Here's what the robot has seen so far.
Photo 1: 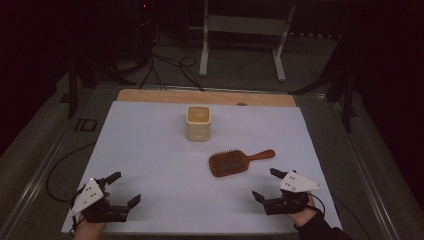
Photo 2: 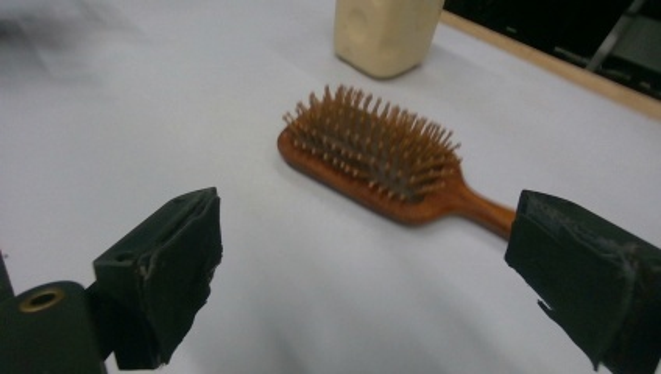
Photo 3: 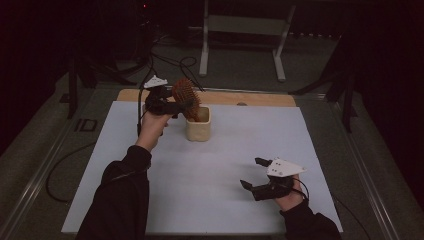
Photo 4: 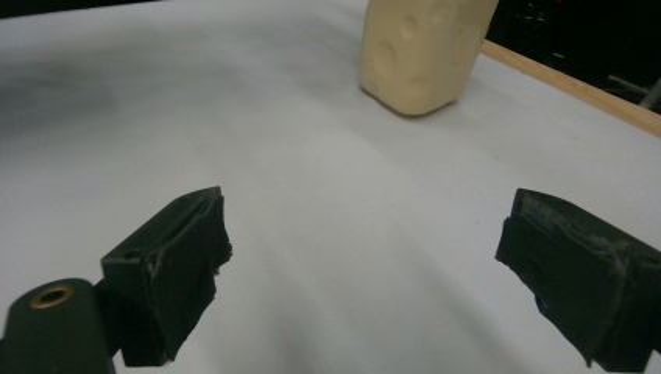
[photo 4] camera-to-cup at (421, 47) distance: 10.1 inches
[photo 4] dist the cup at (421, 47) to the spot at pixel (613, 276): 9.1 inches
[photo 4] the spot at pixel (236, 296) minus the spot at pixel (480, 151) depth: -4.0 inches
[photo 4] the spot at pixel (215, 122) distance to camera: 11.3 inches
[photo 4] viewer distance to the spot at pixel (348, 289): 7.3 inches
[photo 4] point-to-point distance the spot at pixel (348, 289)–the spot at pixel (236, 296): 2.4 inches
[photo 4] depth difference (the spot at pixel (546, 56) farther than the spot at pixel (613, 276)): 63.2 inches
